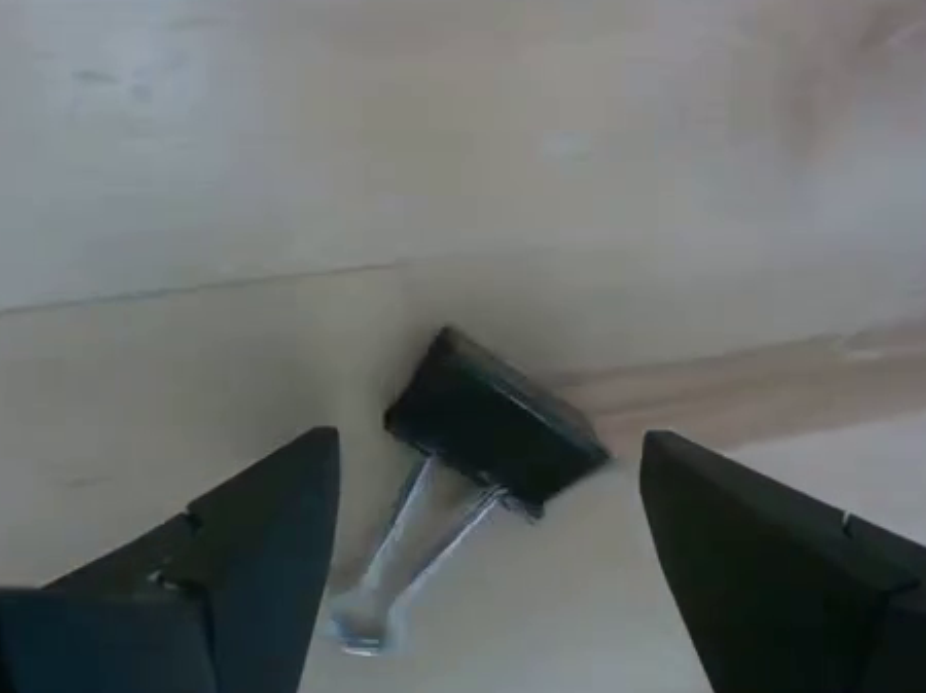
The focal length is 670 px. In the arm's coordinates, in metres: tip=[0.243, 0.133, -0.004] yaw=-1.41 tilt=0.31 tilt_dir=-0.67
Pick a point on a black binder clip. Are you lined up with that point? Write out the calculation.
Black binder clip: at (490, 449)
Spot straight below the gripper: (486, 444)
Gap right in the image: about 0.001 m
Gap up in the image: about -0.001 m
Image right, in the arm's axes = (cos(yaw), sin(yaw)) = (cos(-1.41), sin(-1.41)) = (0.160, -0.987)
Image up, in the arm's axes = (-sin(yaw), cos(yaw)) = (0.987, 0.160)
Move = gap right * image right + gap up * image up = 0.001 * (0.160, -0.987) + (-0.001) * (0.987, 0.160) = (-0.001, -0.001) m
New position = tip + move = (0.243, 0.133) + (-0.001, -0.001) = (0.242, 0.132) m
Distance to move = sqrt((-0.001)^2 + (-0.001)^2) = 0.001 m
Lined up (within 0.02 m)? 0.001 < 0.02, so yes
